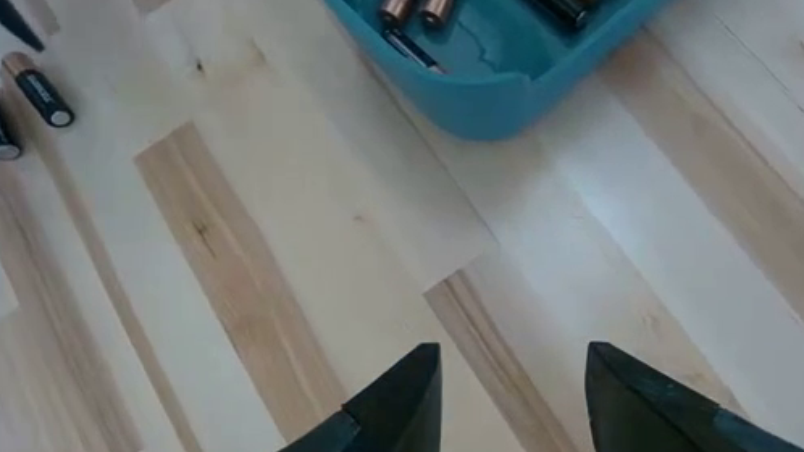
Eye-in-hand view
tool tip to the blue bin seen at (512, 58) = 19.9 cm
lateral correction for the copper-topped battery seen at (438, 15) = Left
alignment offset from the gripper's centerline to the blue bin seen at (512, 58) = Right 1.5 cm, up 6.8 cm
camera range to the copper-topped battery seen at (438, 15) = 26.0 cm
